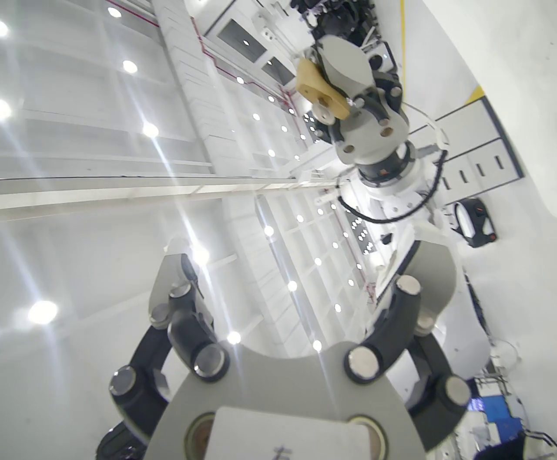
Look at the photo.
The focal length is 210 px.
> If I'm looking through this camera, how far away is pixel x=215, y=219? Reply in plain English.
Looking through the camera, pixel x=215, y=219 is about 13.7 feet away.
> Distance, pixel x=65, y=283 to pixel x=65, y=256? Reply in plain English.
From pixel x=65, y=283 to pixel x=65, y=256 it is 1.1 feet.
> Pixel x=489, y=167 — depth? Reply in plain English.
The camera is separated from pixel x=489, y=167 by 5.2 feet.
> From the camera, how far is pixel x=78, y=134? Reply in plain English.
The depth of pixel x=78, y=134 is 8.9 feet.
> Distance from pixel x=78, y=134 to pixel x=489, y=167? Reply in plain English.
Taking depth into account, pixel x=489, y=167 and pixel x=78, y=134 are 15.5 feet apart.
